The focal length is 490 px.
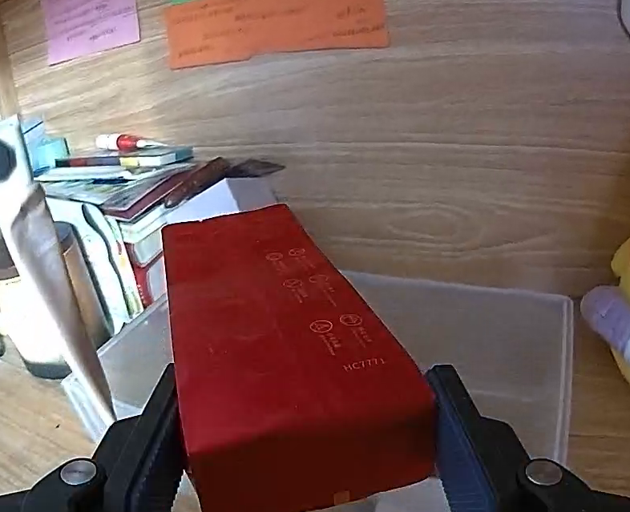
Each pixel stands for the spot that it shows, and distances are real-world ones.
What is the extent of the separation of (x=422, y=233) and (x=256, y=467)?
34.6 cm

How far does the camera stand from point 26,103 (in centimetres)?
52.8

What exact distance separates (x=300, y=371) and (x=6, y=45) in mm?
614

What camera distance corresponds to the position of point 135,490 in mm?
74

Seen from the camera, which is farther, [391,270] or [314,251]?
[391,270]

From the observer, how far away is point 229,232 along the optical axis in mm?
176

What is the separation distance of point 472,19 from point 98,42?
0.367 m

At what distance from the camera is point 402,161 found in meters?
0.397

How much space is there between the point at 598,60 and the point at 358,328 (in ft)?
1.001

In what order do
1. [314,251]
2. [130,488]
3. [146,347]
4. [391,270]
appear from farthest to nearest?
[391,270] > [146,347] > [314,251] > [130,488]

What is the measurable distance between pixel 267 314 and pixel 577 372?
27.7cm

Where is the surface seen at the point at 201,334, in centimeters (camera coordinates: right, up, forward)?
(-2.9, -2.0, 12.4)

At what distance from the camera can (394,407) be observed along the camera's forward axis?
101 millimetres

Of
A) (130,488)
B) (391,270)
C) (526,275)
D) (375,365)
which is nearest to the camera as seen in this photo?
(130,488)

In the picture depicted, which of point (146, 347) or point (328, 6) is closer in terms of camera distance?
point (146, 347)

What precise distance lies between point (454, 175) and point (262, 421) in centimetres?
32.8

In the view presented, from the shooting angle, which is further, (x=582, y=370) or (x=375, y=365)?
(x=582, y=370)

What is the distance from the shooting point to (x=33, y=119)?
51.4 cm

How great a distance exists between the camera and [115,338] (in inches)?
11.27

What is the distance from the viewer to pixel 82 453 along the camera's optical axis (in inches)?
11.80

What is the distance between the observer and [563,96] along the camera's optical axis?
32.1 centimetres

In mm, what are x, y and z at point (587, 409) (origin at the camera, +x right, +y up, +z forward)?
(179, -100, 278)

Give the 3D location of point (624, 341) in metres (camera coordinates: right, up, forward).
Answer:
(0.168, -0.046, 0.229)
